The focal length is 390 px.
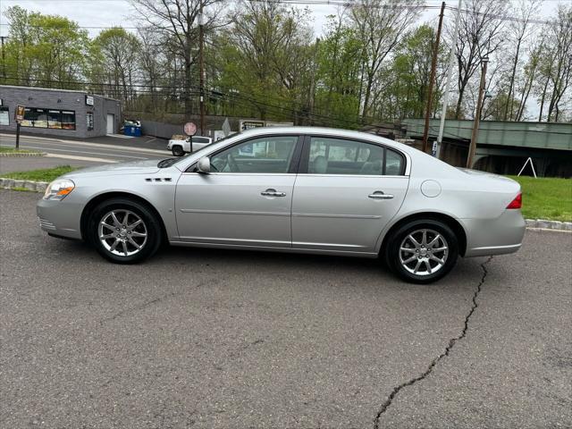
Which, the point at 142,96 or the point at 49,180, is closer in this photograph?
the point at 49,180

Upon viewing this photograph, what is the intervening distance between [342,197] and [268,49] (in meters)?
40.5

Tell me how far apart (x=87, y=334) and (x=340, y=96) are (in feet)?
138

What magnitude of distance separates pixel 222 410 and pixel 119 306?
1621mm

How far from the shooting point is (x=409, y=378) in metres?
2.63

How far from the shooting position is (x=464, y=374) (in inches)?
107

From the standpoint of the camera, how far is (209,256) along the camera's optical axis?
4.75 m

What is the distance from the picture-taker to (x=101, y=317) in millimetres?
3188

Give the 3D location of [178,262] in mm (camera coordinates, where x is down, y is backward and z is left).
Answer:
(548, -4523, 1235)

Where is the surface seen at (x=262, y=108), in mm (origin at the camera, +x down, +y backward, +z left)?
(-10960, -40812, 2451)

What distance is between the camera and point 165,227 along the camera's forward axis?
4316 millimetres

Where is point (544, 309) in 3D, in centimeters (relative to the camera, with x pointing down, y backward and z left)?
(92, -383, -251)

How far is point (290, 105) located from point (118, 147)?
55.3ft

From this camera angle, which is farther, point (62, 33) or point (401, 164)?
point (62, 33)

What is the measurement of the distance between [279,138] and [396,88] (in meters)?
44.9

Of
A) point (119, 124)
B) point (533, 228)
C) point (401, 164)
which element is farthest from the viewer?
point (119, 124)

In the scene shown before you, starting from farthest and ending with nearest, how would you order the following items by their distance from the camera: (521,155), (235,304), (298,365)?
1. (521,155)
2. (235,304)
3. (298,365)

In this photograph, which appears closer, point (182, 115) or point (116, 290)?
point (116, 290)

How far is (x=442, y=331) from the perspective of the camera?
130 inches

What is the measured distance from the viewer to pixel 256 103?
133 ft

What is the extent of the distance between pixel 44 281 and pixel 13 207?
3.71 meters

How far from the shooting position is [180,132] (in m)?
45.0

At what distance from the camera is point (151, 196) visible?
166 inches
